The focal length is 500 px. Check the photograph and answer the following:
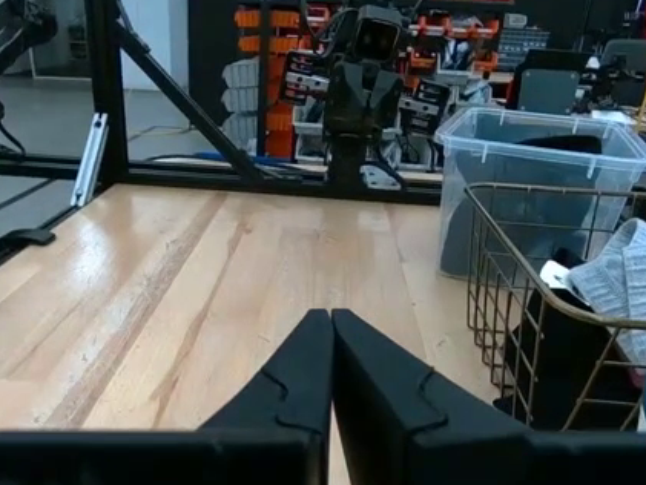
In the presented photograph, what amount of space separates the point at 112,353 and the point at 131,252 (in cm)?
18.4

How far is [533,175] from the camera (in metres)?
0.47

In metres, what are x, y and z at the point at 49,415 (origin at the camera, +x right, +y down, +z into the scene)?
(-0.178, 0.113, 0.306)

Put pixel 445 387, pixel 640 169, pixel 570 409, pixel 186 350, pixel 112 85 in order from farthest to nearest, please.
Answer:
pixel 112 85
pixel 640 169
pixel 186 350
pixel 570 409
pixel 445 387

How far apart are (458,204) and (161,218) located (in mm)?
361

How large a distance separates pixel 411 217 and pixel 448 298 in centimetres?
22.0

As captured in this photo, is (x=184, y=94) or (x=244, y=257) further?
(x=184, y=94)

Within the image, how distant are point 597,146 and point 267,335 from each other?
0.36 metres

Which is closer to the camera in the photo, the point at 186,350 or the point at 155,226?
the point at 186,350

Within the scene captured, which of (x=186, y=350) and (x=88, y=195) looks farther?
(x=88, y=195)

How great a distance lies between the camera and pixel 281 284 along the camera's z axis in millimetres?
487

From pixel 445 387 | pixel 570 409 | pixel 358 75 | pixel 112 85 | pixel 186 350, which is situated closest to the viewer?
pixel 445 387

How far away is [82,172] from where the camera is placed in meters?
0.65

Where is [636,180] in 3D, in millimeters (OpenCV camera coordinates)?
(262, -52, 441)

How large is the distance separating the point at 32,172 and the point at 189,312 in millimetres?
501

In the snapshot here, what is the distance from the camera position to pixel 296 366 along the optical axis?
7.5cm

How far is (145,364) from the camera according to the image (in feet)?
1.18

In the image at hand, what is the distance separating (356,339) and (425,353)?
0.33 m

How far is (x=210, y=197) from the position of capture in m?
0.71

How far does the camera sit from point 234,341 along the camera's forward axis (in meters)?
0.40

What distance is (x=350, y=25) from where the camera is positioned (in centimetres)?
56.6

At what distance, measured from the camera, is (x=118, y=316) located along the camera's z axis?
1.359 feet

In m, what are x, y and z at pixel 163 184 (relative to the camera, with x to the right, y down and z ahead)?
(-0.246, -0.088, 0.743)
